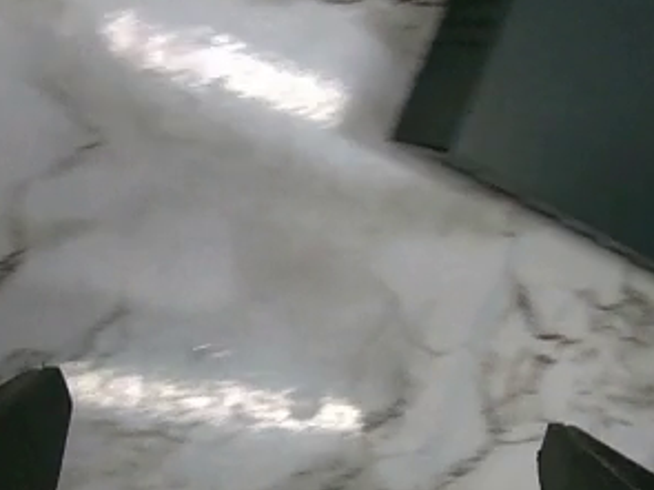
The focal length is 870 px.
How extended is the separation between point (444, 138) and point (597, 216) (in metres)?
0.047

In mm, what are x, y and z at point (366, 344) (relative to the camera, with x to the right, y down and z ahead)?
(10, 25, 214)

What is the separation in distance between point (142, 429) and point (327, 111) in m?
0.082

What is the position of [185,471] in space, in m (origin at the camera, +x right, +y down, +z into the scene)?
(-0.033, 0.053, 0.198)

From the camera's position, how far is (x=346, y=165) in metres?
0.201

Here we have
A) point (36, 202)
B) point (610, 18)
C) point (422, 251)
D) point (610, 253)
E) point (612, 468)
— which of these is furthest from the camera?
point (610, 253)

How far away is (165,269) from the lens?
186 millimetres

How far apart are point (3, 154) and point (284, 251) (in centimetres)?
6.3

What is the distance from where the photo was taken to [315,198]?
0.654 ft

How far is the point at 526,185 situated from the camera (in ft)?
0.637

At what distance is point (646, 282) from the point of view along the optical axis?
256 mm

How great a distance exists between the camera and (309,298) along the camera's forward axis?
20.4 centimetres

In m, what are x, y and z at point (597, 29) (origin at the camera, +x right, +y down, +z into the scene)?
(0.059, -0.046, 0.194)

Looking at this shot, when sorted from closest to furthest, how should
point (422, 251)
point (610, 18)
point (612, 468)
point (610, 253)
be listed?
1. point (612, 468)
2. point (610, 18)
3. point (422, 251)
4. point (610, 253)

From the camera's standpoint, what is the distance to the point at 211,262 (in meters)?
0.191

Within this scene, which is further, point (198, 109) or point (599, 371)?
point (599, 371)

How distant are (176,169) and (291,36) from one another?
3.8 centimetres

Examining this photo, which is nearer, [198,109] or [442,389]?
[198,109]

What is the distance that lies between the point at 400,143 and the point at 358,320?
0.043m

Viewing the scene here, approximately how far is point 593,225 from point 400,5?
6.7cm

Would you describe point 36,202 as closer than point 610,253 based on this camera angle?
Yes

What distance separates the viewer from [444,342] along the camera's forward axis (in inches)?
8.87

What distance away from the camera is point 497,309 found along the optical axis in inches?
9.11
